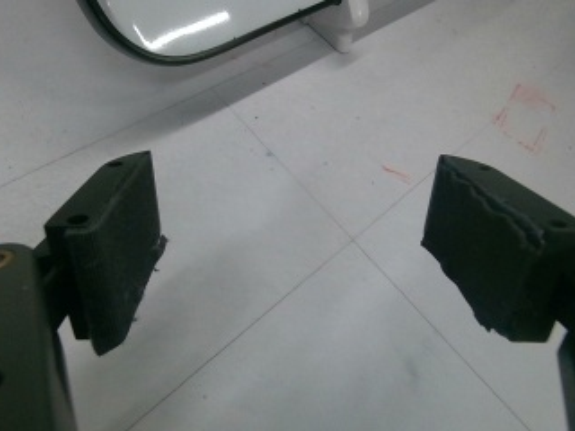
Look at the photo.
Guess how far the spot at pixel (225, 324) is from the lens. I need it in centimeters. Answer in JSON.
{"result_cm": 13.0}
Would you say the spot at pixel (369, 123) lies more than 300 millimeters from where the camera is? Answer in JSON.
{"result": false}
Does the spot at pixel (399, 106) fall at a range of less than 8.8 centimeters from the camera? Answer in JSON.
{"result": false}
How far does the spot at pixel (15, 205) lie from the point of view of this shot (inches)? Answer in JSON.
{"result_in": 5.2}
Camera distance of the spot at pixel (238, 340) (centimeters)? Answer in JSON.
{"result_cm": 12.8}
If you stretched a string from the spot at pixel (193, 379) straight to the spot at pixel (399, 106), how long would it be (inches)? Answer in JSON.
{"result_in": 6.2}
